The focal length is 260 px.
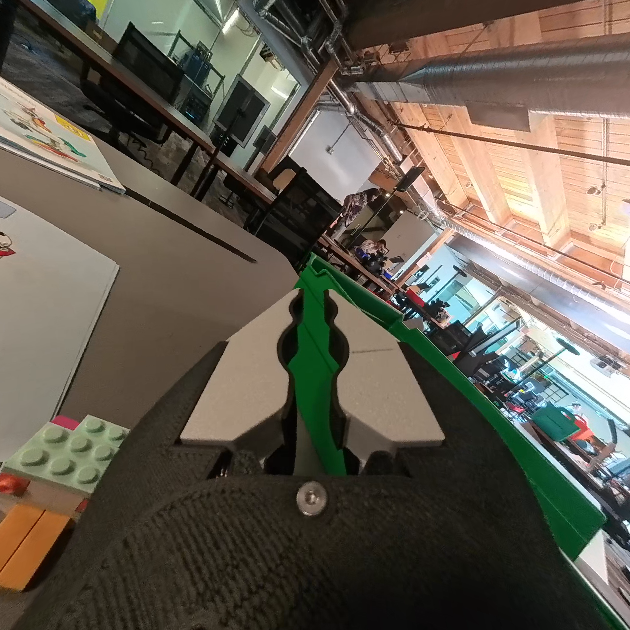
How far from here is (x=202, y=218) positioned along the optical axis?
45.4 centimetres

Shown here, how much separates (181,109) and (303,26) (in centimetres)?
227.3

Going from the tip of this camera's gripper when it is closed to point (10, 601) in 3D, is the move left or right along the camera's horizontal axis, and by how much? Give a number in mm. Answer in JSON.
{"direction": "left", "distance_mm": 88}

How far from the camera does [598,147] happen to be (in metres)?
3.052

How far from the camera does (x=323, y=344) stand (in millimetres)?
224

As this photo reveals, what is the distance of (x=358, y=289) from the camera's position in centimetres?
32.6

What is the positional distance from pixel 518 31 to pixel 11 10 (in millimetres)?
3796

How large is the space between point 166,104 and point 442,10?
2.656 meters

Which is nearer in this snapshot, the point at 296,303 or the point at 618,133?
the point at 296,303

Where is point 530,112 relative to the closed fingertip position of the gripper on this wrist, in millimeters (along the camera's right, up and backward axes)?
(1859, 1729, -2123)

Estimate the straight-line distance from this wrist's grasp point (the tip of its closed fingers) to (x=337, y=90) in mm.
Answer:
5681

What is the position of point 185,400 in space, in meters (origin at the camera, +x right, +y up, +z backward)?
(-0.036, -0.024, -0.074)

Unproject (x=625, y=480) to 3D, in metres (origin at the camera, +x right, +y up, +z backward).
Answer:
(3.811, -2.035, -3.243)

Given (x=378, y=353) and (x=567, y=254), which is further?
(x=567, y=254)

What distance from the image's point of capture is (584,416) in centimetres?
406.6

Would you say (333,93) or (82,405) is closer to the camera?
(82,405)

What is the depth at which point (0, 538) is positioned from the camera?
80 millimetres

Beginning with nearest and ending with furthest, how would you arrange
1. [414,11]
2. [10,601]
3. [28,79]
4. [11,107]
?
[10,601] → [11,107] → [28,79] → [414,11]

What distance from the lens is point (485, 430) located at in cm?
6.6

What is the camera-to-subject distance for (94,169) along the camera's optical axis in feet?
1.028

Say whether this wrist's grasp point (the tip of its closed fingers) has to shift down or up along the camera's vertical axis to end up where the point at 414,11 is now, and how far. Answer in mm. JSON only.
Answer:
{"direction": "up", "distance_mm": 3102}

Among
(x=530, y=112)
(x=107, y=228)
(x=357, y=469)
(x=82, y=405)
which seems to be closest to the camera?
(x=82, y=405)

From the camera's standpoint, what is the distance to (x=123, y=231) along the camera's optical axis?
0.861 feet

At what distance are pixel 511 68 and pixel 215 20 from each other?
16.192 feet

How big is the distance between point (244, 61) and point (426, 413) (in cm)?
666.3

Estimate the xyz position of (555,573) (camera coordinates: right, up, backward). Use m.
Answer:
(0.040, -0.043, -0.044)
